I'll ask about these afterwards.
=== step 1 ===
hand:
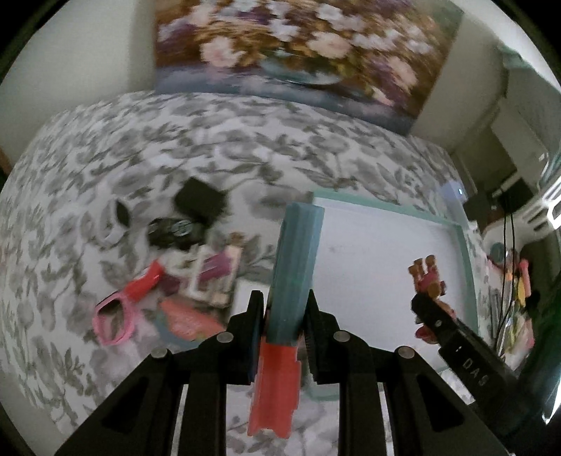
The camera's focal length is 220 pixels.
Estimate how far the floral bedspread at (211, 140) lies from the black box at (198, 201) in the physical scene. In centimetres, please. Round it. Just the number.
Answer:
13
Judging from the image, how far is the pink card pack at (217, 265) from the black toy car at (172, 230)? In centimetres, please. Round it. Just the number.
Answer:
6
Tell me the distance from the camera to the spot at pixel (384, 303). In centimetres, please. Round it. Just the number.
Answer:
23
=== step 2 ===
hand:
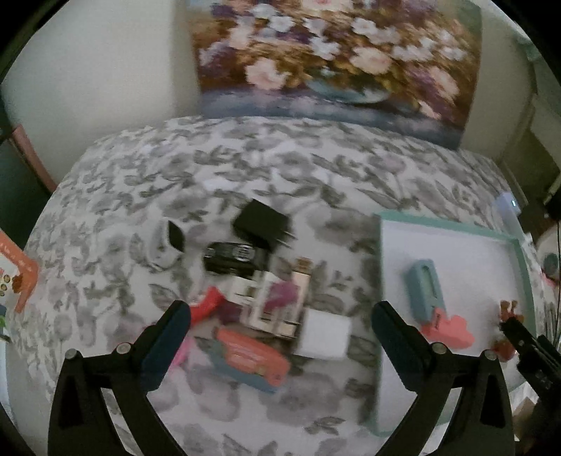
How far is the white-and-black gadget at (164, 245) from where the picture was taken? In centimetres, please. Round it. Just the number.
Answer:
21
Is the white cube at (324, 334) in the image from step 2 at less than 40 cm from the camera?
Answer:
yes
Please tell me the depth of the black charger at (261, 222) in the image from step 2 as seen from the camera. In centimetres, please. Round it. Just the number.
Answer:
22
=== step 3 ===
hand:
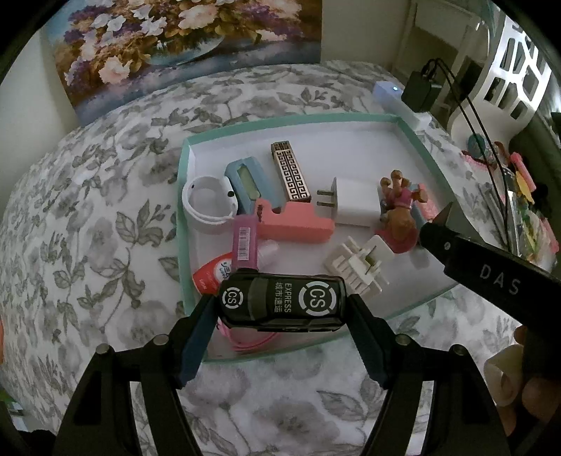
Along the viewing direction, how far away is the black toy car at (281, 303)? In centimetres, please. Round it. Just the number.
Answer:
10
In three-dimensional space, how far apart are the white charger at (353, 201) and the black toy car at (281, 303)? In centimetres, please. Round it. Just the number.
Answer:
12
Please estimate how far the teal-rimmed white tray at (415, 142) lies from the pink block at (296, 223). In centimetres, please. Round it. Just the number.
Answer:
21
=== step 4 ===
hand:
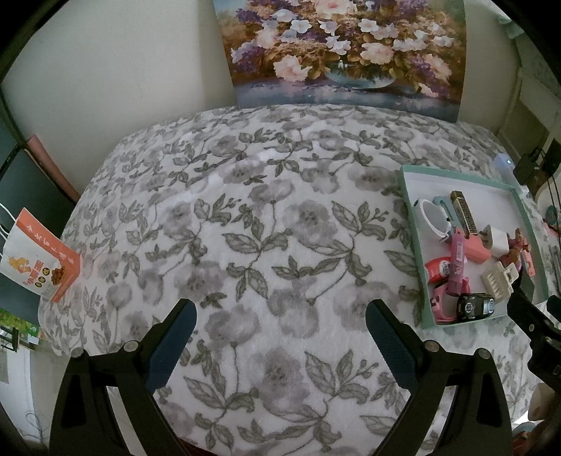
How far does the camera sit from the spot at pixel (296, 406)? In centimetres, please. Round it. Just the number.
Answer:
17
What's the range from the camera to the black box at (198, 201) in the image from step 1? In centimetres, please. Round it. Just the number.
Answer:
22
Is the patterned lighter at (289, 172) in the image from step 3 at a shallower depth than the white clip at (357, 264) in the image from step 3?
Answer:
no
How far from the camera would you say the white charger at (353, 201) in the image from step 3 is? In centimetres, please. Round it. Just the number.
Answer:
18
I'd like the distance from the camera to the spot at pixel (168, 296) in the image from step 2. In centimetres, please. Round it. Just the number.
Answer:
21
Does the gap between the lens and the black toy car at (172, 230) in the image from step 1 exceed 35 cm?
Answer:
no
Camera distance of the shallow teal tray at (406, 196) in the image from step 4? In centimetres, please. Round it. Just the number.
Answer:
25
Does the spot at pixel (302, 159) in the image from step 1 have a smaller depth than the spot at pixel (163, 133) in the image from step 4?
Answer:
yes
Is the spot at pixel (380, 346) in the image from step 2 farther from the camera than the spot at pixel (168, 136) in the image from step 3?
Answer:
no
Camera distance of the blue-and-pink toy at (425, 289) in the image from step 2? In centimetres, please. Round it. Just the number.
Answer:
18
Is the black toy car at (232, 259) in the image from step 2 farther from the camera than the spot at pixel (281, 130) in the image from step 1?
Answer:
no
